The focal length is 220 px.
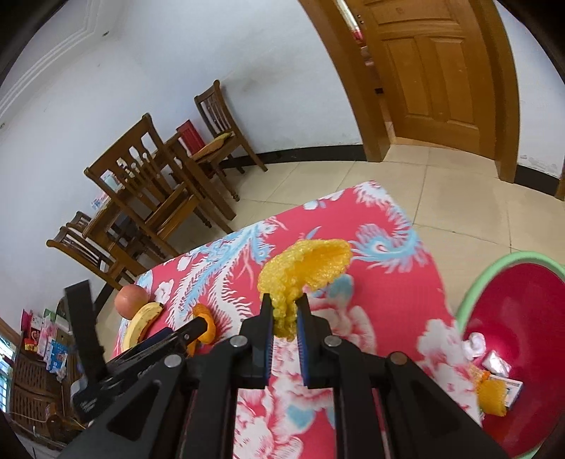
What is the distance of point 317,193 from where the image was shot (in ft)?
4.268

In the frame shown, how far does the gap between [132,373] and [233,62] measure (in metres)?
1.731

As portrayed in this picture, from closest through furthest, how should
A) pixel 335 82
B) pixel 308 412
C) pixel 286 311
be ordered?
1. pixel 286 311
2. pixel 308 412
3. pixel 335 82

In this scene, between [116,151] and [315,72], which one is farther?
[315,72]

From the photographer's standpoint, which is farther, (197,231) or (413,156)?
(197,231)

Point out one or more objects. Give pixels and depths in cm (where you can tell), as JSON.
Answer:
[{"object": "yellow foam fruit net", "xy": [303, 272]}, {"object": "red flowered tablecloth", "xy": [353, 318], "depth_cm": 19.1}]

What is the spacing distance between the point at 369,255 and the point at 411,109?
1429 mm

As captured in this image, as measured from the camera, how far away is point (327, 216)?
0.299 metres

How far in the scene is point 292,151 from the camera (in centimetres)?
162.3

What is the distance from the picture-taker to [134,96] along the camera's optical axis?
1.566m

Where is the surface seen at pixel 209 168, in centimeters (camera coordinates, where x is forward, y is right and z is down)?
(148.3, -54.7, -57.5)

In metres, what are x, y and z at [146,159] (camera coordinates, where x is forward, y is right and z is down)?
(0.839, -0.667, -0.417)

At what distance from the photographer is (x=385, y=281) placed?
19.9 cm

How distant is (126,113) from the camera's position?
1.593 meters

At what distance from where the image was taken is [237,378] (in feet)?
0.208

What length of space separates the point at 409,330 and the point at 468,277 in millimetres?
718

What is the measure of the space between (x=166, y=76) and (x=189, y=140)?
2.641 ft

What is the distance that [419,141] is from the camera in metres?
1.176
